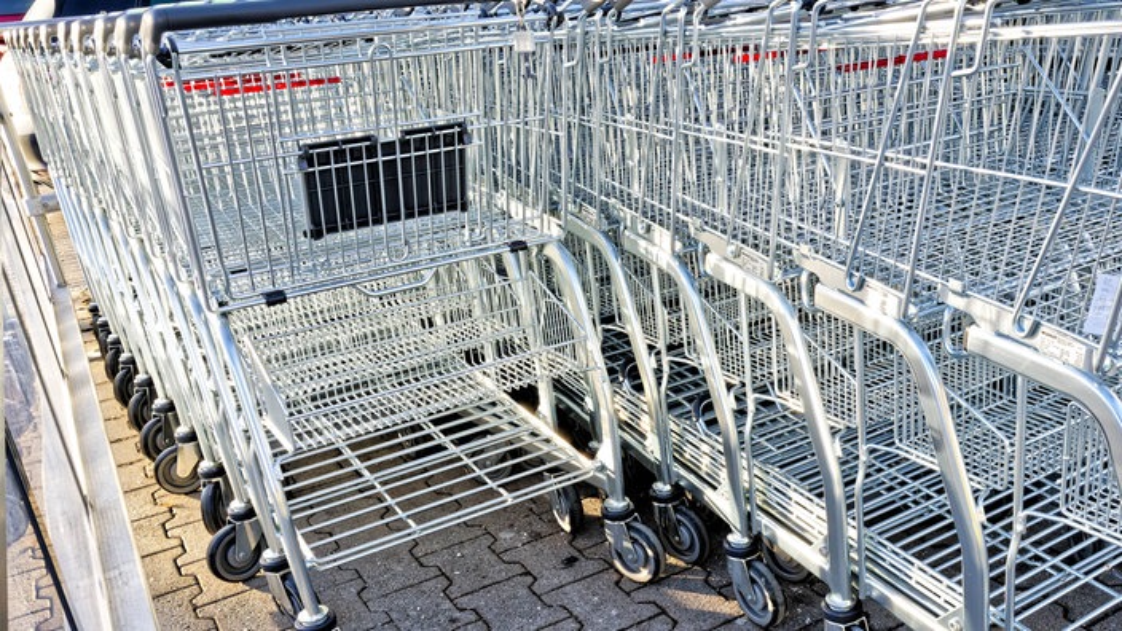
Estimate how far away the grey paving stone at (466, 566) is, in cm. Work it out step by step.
Opposite edges: (416, 556), (533, 538)
Physical size ≈ 36.8 cm
Size in pixels = √((533 - 416)² + (556 - 538)²) = 118 px
Focal length ≈ 1050 px
Distance from the camera = focal length × physical size / size in pixels = 1050 × 36.8 / 118 = 327.5 cm
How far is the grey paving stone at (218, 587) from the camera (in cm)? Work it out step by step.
Opposite edges: (179, 563), (273, 605)
Physical size ≈ 32.1 cm
Size in pixels = √((273 - 179)² + (605 - 563)²) = 103 px
Distance from the camera = focal length × physical size / size in pixels = 1050 × 32.1 / 103 = 327.2 cm
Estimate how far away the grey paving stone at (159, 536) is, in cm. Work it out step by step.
Opposite edges: (137, 543), (182, 543)
Physical size ≈ 15.6 cm
Size in pixels = 182 - 137 = 45 px
Distance from the camera = focal length × physical size / size in pixels = 1050 × 15.6 / 45 = 364.0 cm
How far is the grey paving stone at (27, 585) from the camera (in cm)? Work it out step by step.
Opposite edges: (28, 556), (28, 625)
Physical size ≈ 10.6 cm
Size in pixels = 625 - 556 = 69 px
Distance from the camera = focal length × physical size / size in pixels = 1050 × 10.6 / 69 = 161.3 cm
